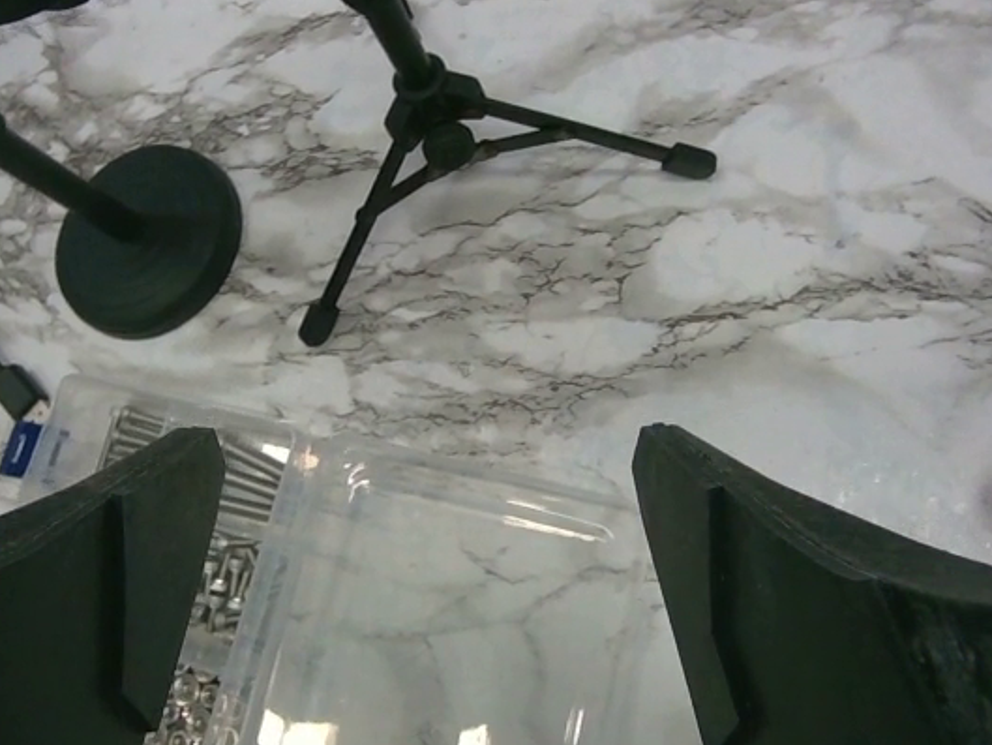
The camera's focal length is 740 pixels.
1. Pulling the clip stand at (149, 233) toward the side edge of the photo it's closest to: right or left? Return JSON.
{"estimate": "left"}
2. Suppose someone pokes the clip stand at (149, 233) so it slides right in the picture; does it go toward the centre or away from the centre of the frame? Return JSON.
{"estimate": "toward the centre"}
